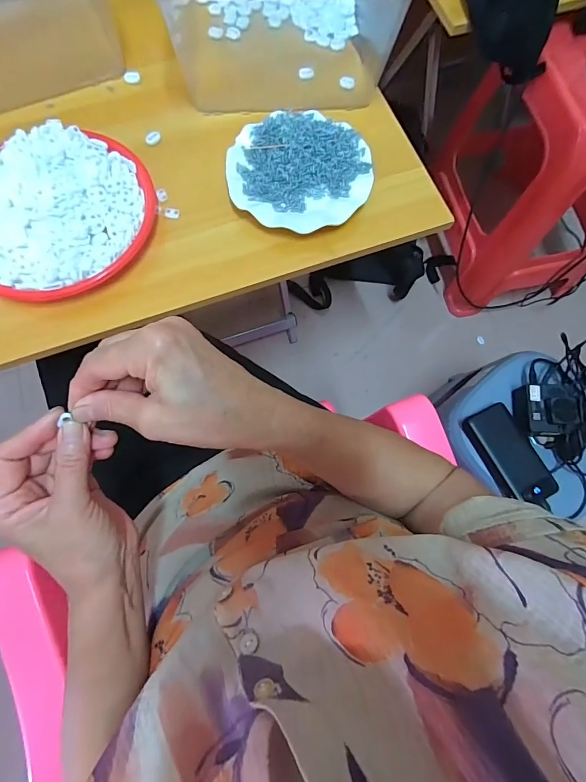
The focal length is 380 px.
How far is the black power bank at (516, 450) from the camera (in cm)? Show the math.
Edges: (479, 411), (547, 510)
Real size: about 19.1 cm
Size in pixels = sqrt((547 - 479)^2 + (510 - 411)^2) = 120 px
Depth = focal length * real size / size in pixels = 380 * 19.1 / 120 = 60.5 cm
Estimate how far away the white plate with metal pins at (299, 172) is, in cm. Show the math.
Edges: (225, 172), (373, 172)
Real size: about 19.4 cm
Size in pixels = 373 - 225 = 148 px
Depth = focal length * real size / size in pixels = 380 * 19.4 / 148 = 49.8 cm
